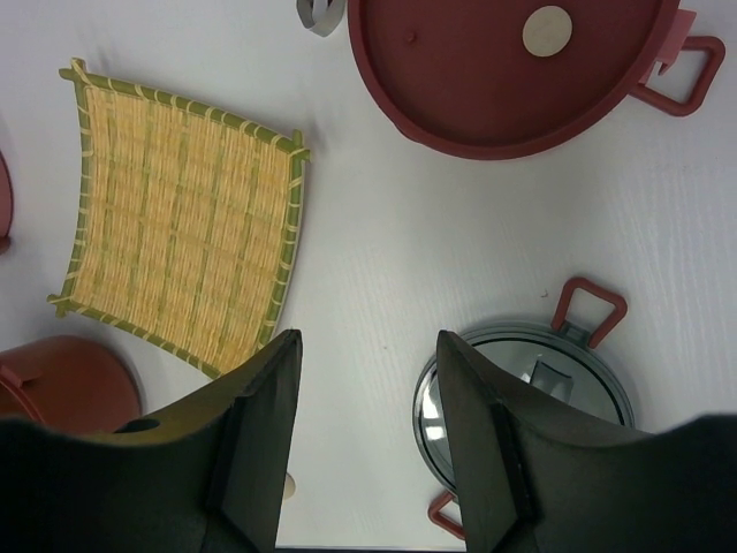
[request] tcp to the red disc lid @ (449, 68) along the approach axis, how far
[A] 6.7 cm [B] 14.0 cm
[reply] B
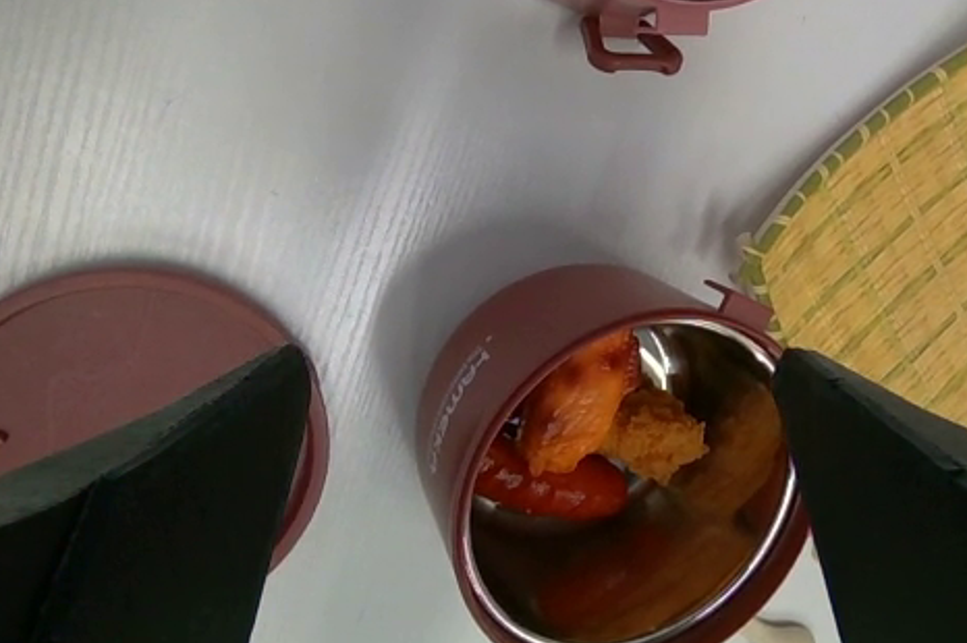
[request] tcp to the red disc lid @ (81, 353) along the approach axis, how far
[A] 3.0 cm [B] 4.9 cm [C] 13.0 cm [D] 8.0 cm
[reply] D
